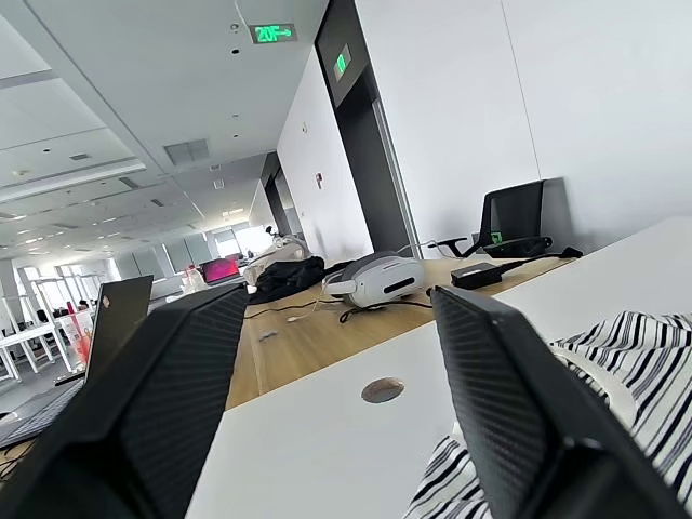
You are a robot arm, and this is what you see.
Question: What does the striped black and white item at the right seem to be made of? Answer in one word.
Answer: Fabric

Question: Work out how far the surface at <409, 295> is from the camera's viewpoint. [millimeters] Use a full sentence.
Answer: The picture puts the surface at <409, 295> at a depth of 803 millimeters.

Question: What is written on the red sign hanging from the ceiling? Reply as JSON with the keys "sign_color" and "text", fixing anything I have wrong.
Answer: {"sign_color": "green, not red", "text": "20F with an arrow"}

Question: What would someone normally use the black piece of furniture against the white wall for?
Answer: Sitting on

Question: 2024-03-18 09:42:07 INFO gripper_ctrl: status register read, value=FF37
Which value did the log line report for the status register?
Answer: FF37

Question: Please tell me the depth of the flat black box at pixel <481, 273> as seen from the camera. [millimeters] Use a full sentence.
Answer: In this image, the depth of the flat black box at pixel <481, 273> is roughly 745 millimeters.

